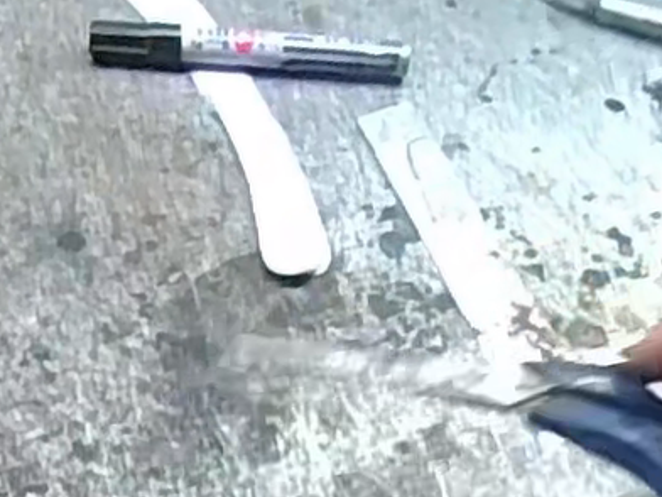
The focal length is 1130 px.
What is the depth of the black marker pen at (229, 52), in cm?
47.1
